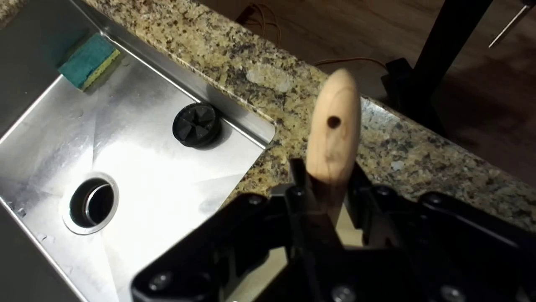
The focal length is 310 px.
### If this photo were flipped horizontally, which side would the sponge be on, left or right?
right

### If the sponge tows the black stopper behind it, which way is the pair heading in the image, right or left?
left

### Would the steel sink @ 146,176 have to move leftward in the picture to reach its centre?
no

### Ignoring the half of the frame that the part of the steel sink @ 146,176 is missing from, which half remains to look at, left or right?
left

